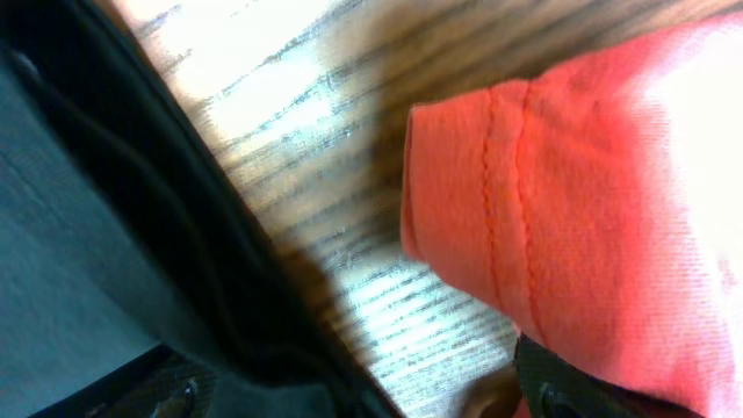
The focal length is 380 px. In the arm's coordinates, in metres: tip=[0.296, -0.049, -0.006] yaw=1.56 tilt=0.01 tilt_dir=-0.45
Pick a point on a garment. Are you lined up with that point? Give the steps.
Garment: at (574, 191)
Spot straight below the gripper: (367, 335)
Gap right in the picture ≈ 0.032 m
Gap up in the picture ≈ 0.050 m
Picture right, in the arm's axes = (cos(yaw), sin(yaw)) = (cos(1.56), sin(1.56)) = (0.011, 1.000)
Picture up, in the arm's axes = (-sin(yaw), cos(yaw)) = (-1.000, 0.011)
Move = gap right × picture right + gap up × picture up = 0.032 × (0.011, 1.000) + 0.050 × (-1.000, 0.011) = (-0.050, 0.033) m
Target = tip + move = (0.296, -0.049) + (-0.050, 0.033) = (0.246, -0.016) m
Length of the move = √((-0.050)² + 0.033²) = 0.060 m
Lined up (within 0.02 m)? 0.060 ≥ 0.02, so no
